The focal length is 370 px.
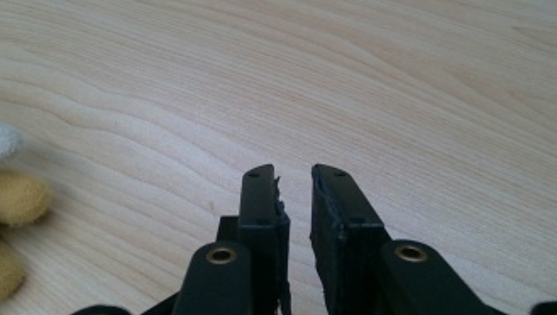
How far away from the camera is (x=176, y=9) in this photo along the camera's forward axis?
250 mm

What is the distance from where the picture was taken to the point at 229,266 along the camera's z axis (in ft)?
0.22

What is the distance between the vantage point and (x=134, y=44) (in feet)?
0.76

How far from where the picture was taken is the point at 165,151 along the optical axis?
186 mm

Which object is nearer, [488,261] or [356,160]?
[488,261]

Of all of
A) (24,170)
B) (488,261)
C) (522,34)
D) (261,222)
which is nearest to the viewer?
(261,222)

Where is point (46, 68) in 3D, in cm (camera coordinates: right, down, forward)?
(-14.2, -5.5, 22.0)

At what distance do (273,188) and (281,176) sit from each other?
8.5cm

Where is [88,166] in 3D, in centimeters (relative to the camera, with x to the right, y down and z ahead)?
(-9.6, 0.5, 18.1)

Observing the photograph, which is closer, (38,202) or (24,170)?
(38,202)

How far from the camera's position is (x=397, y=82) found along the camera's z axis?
0.21 metres

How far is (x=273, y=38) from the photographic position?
233mm

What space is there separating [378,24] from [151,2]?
0.15 m

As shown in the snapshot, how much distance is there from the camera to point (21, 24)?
9.53 inches

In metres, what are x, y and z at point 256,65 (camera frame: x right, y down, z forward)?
(-0.013, -0.055, 0.220)

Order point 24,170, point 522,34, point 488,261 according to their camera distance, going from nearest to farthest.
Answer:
point 488,261
point 24,170
point 522,34

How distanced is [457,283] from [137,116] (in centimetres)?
18.0

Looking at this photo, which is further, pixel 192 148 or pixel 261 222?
pixel 192 148

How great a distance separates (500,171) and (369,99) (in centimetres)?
7.3

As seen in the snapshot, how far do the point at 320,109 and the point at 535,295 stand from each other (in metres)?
0.13

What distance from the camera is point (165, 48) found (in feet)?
0.75

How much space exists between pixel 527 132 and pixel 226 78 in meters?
0.16

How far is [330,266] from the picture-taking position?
81 mm
